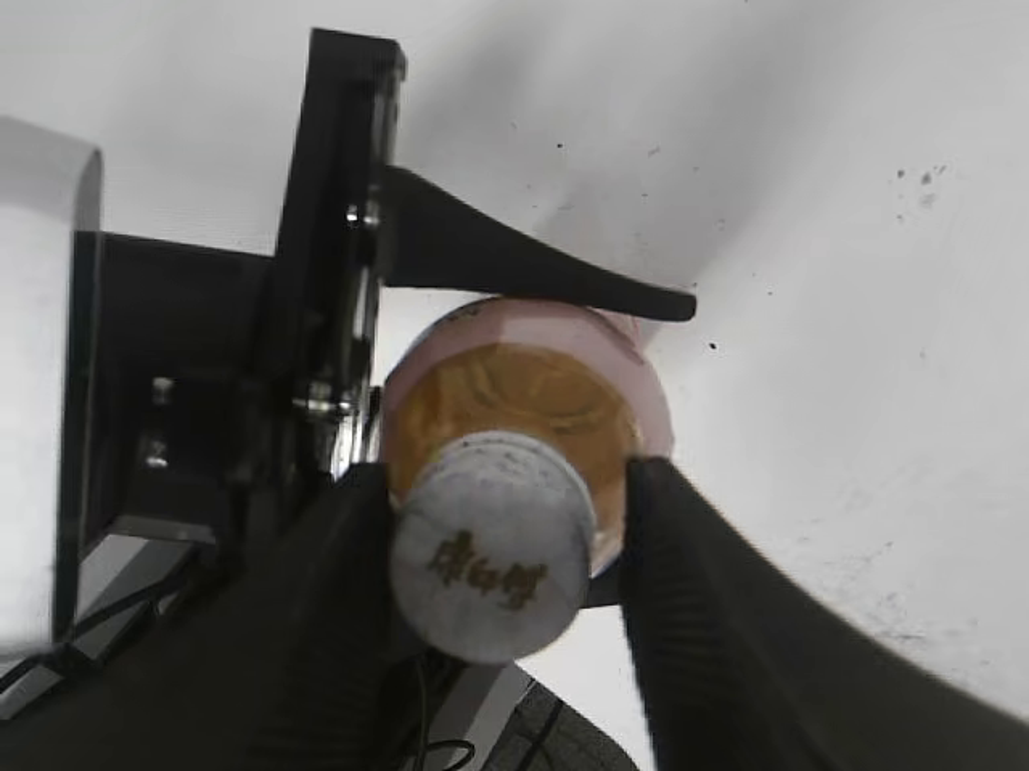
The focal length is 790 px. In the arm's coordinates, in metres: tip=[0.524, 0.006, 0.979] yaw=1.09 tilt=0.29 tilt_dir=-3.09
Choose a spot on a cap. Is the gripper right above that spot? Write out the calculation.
Cap: at (499, 521)
Going straight down, the gripper lands at: (510, 521)
Gap right in the picture ≈ 0.000 m
Gap up in the picture ≈ 0.004 m
Picture right, in the arm's axes = (cos(yaw), sin(yaw)) = (cos(1.09), sin(1.09)) = (0.462, 0.887)
Picture up, in the arm's axes = (-sin(yaw), cos(yaw)) = (-0.887, 0.462)
Move = gap right × picture right + gap up × picture up = 0.000 × (0.462, 0.887) + 0.004 × (-0.887, 0.462) = (-0.004, 0.002) m
New position = tip + move = (0.524, 0.006) + (-0.004, 0.002) = (0.520, 0.008) m
Distance to move = √((-0.004)² + 0.002²) = 0.004 m
Lined up (within 0.02 m)? 0.004 < 0.02, so yes
